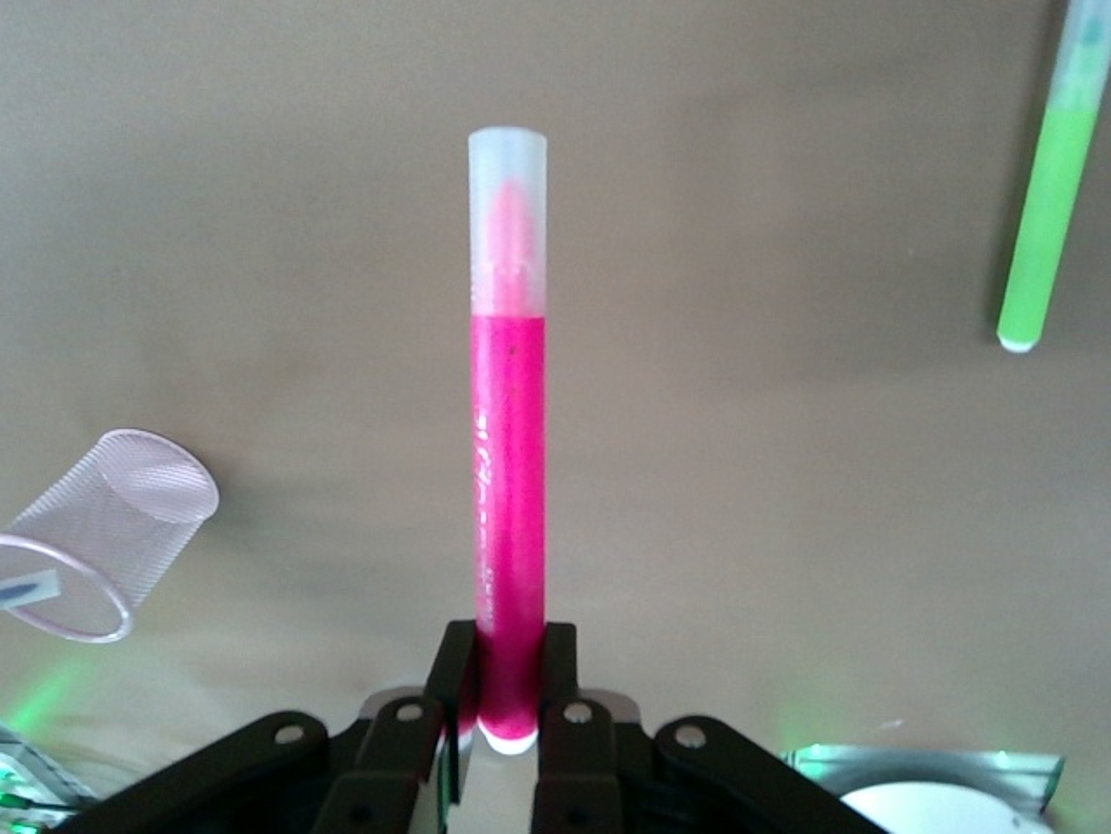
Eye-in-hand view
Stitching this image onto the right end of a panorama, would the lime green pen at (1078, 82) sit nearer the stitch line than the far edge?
no
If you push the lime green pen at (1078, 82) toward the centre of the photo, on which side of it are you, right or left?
right
